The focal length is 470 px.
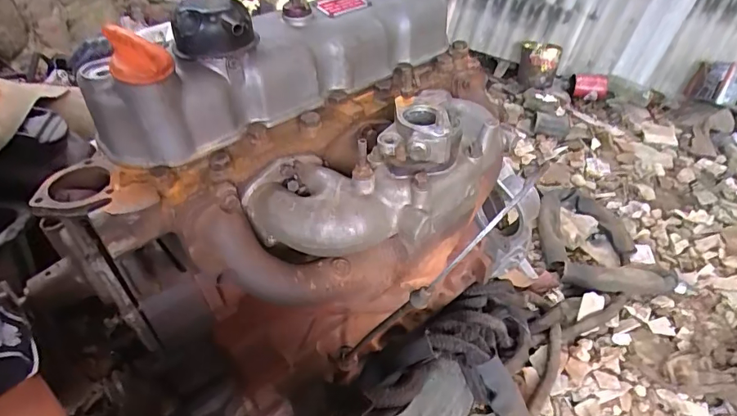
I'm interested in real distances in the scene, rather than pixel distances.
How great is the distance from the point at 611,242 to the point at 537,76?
80.5 cm

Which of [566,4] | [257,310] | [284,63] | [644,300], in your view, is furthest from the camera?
[566,4]

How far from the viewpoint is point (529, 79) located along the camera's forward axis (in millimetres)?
1809

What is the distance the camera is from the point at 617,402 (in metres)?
0.916

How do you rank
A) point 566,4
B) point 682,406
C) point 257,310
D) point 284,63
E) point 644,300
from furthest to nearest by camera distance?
point 566,4
point 644,300
point 682,406
point 257,310
point 284,63

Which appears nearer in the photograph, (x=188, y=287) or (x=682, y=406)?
(x=188, y=287)

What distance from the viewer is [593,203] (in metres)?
1.307

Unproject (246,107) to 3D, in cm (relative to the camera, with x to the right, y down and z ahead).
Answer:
(-12.4, -10.2, 48.5)

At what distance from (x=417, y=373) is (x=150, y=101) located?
0.504 m

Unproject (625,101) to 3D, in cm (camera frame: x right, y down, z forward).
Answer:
(95.2, -39.3, 174.8)

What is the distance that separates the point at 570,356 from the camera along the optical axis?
3.192ft

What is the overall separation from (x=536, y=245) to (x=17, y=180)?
43.98 inches

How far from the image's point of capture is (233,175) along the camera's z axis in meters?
0.464

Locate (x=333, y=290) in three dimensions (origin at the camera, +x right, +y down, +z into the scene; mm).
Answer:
(-37, 86, 495)

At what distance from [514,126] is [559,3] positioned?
523 millimetres

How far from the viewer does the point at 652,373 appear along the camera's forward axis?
97.0cm

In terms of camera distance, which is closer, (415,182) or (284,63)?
(415,182)

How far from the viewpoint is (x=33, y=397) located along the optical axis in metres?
0.324

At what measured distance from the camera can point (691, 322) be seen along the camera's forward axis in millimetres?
1090

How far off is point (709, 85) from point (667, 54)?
199mm

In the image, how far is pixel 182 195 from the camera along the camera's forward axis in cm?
44.6

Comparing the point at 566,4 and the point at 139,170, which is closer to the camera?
the point at 139,170

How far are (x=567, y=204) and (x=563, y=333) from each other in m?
0.447
